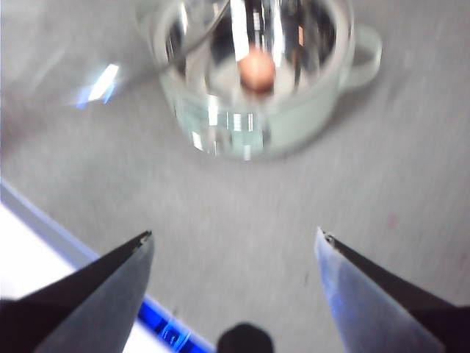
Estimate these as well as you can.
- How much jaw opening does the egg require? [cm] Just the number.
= 5.2
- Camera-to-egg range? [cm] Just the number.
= 46.7
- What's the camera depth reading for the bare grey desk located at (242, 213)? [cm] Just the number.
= 43.7
